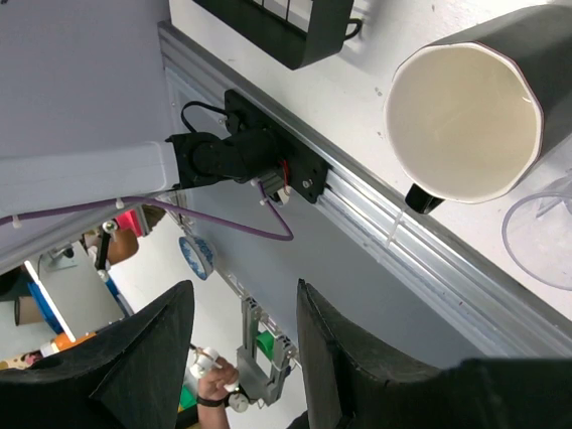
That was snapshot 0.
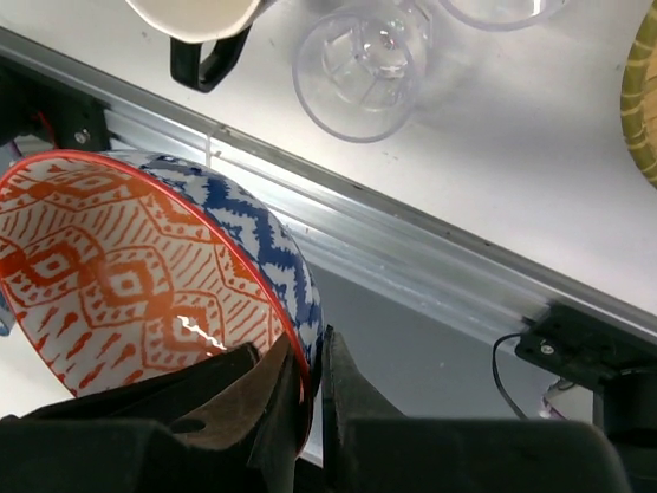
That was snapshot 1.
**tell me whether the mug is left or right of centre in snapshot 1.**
left

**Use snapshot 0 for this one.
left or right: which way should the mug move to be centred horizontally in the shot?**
left

